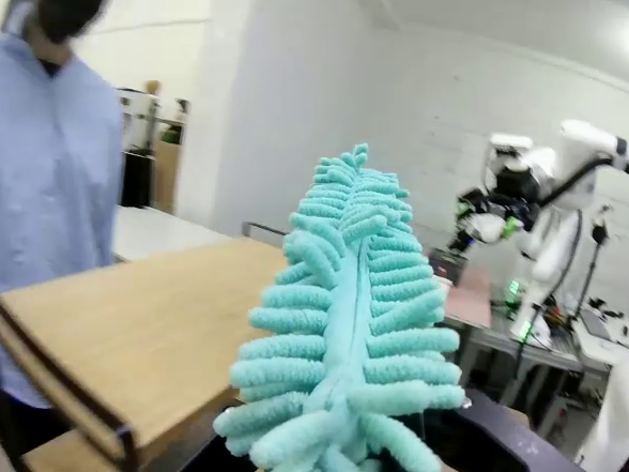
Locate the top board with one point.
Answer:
(140,320)

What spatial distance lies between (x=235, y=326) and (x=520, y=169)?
55.0 centimetres

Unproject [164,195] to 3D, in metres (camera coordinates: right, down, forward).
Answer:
(-0.841, -0.233, 2.048)

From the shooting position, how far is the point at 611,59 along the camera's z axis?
199.9 cm

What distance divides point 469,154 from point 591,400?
86.58 inches

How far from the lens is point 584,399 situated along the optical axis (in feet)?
7.350

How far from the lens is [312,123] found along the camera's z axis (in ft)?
8.372

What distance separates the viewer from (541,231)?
2.158 metres

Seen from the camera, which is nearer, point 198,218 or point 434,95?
point 198,218

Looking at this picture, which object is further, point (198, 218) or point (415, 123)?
point (415, 123)

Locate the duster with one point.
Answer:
(348,320)

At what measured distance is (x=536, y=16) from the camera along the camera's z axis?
1976 millimetres

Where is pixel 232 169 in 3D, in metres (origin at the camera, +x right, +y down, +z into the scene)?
(-0.425, -0.346, 1.956)

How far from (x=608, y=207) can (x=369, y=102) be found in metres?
2.045

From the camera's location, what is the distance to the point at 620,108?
232.5 cm

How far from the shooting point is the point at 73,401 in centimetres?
17.0

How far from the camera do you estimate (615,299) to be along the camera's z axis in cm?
257.2

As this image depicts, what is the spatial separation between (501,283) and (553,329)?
111.9 centimetres

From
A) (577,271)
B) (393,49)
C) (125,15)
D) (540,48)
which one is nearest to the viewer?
(577,271)
